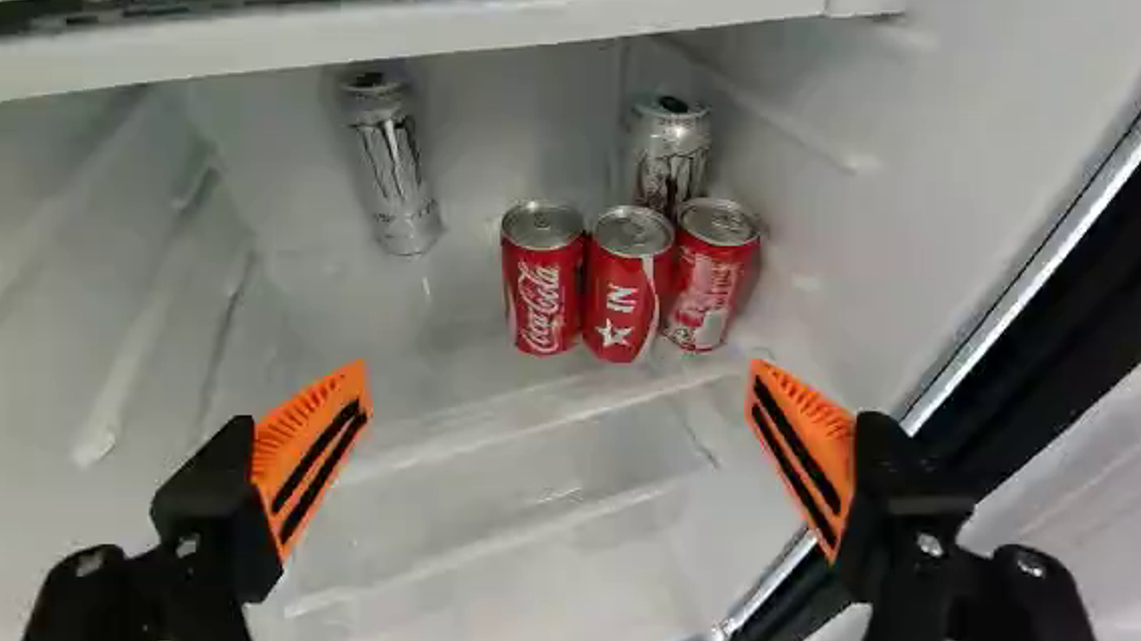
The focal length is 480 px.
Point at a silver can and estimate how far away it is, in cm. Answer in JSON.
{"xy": [402, 206], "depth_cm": 42.0}
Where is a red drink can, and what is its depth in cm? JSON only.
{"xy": [720, 236], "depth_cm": 30.7}
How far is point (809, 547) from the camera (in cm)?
37.9
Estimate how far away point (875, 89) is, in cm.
23.7
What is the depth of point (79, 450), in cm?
21.0
